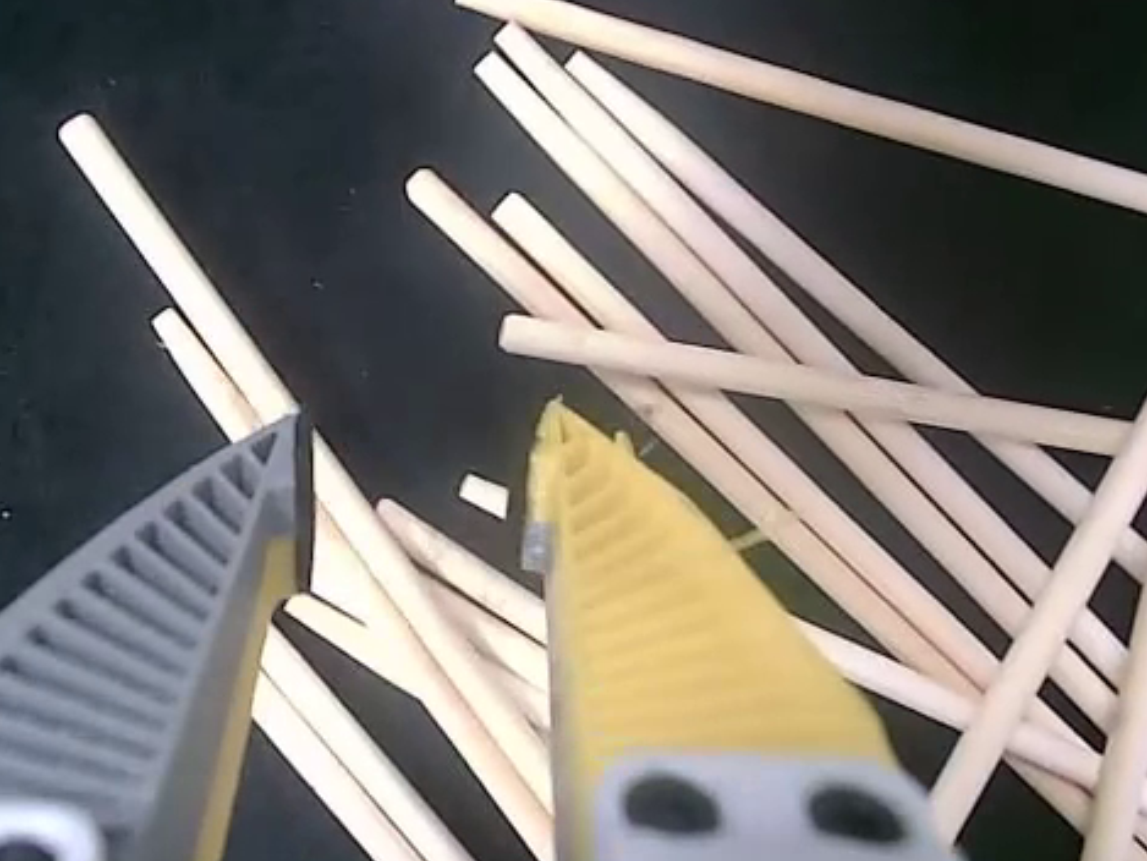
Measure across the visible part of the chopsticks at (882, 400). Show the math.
Physical span ≈ 9.8 cm
Edges: (503, 333), (1124, 443)
Span in the image = √((1124 - 503)² + (443 - 333)²) = 631 px
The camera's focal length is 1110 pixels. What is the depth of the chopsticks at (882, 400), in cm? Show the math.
Distance = focal length · physical span / span in the image = 1110 · 9.8 / 631 = 17.2 cm
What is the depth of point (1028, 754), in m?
0.174
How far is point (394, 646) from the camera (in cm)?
17.4
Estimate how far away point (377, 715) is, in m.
0.176
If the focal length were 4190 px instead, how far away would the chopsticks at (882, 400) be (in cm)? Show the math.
Distance = focal length · physical span / span in the image = 4190 · 9.8 / 631 = 65.1 cm
